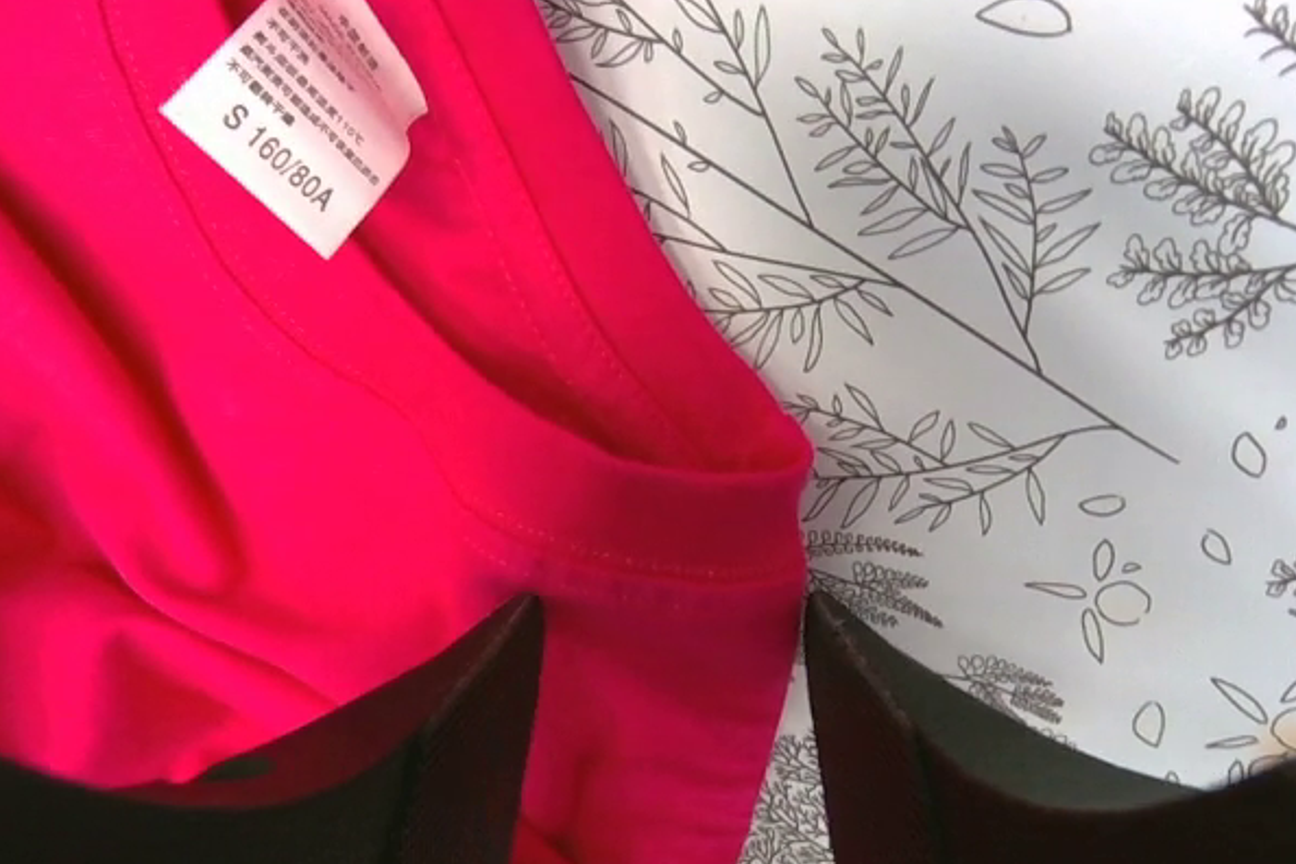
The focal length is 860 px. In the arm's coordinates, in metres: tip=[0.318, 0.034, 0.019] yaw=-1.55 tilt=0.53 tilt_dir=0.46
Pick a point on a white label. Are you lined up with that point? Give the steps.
White label: pixel (302, 108)
Spot straight below the gripper: (671, 610)
Error right in the image: about -0.041 m
Error up in the image: about 0.080 m
Image right, in the arm's axes = (cos(yaw), sin(yaw)) = (cos(-1.55), sin(-1.55)) = (0.021, -1.000)
Image up, in the arm's axes = (-sin(yaw), cos(yaw)) = (1.000, 0.021)
Move = error right * image right + error up * image up = -0.041 * (0.021, -1.000) + 0.080 * (1.000, 0.021) = (0.079, 0.043) m
New position = tip + move = (0.318, 0.034) + (0.079, 0.043) = (0.397, 0.077) m
Distance to move = sqrt(0.079^2 + 0.043^2) = 0.090 m
Lined up (within 0.02 m)? 0.090 >= 0.02, so no
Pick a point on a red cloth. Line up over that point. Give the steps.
Red cloth: pixel (273, 468)
Spot straight below the gripper: (671, 610)
Error right in the image: about -0.072 m
Error up in the image: about 0.022 m
Image right, in the arm's axes = (cos(yaw), sin(yaw)) = (cos(-1.55), sin(-1.55)) = (0.021, -1.000)
Image up, in the arm's axes = (-sin(yaw), cos(yaw)) = (1.000, 0.021)
Move = error right * image right + error up * image up = -0.072 * (0.021, -1.000) + 0.022 * (1.000, 0.021) = (0.020, 0.072) m
New position = tip + move = (0.318, 0.034) + (0.020, 0.072) = (0.338, 0.106) m
Distance to move = sqrt(0.020^2 + 0.072^2) = 0.075 m
Lined up already (within 0.02 m)? 0.075 >= 0.02, so no
